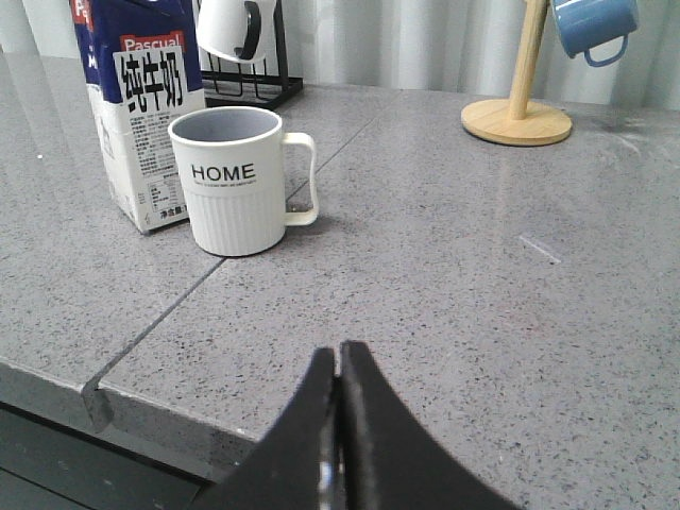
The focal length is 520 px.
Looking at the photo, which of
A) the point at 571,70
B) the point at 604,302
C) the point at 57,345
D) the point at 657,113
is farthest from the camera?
the point at 571,70

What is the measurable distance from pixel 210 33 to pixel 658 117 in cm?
56.4

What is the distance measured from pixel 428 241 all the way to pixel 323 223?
0.301 feet

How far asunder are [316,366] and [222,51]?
62.1cm

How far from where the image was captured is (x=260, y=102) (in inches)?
28.64

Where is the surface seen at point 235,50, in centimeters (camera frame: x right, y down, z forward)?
(-12.5, -23.7, 64.8)

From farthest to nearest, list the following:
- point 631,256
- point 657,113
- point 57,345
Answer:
point 657,113
point 631,256
point 57,345

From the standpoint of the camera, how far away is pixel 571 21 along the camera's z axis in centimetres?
53.6

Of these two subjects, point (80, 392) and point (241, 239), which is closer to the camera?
point (80, 392)

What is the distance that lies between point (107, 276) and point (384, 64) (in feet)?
1.811

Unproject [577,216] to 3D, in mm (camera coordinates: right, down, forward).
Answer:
(207, -23, 454)

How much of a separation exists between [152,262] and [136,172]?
0.071 metres

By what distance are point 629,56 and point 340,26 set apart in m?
0.397

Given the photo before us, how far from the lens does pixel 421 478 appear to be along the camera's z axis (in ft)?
0.217

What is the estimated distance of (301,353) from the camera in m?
0.321

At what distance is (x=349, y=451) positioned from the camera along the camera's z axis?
0.304 ft

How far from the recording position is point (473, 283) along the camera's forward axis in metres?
0.376

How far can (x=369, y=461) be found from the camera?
0.233 feet

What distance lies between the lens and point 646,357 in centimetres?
31.3

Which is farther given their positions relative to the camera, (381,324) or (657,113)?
(657,113)

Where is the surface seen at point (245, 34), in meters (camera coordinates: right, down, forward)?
(-0.111, -0.253, 0.640)

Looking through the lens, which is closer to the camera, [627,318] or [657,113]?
[627,318]

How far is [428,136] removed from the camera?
622 millimetres
